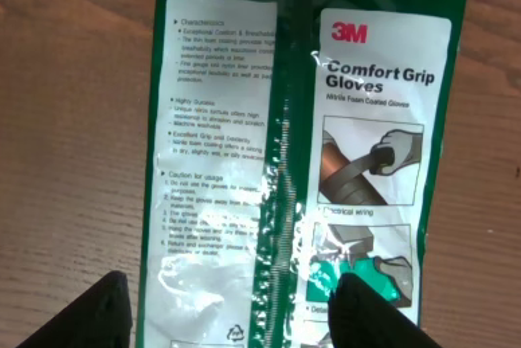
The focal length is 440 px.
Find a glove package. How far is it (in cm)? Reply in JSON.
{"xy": [312, 0], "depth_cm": 18.9}
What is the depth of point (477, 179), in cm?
21.0
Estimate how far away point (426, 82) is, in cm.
19.5
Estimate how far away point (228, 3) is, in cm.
19.1
